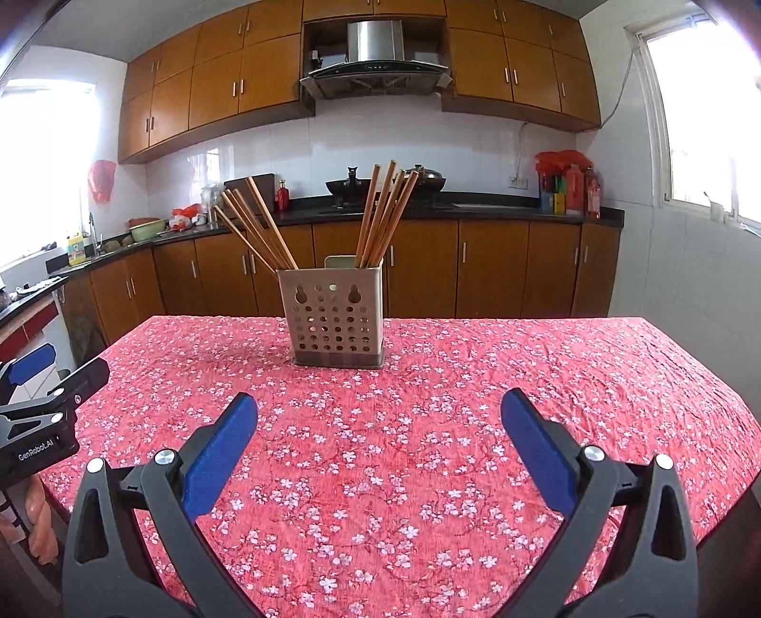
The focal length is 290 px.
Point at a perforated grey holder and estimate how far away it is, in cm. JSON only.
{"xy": [334, 305], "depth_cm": 36.5}
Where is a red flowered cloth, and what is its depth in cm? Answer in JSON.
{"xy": [384, 492], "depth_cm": 21.5}
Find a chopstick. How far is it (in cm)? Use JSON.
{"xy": [368, 200], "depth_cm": 28.0}
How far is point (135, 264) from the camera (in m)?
1.313
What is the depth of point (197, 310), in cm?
162.1
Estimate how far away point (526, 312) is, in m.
1.608
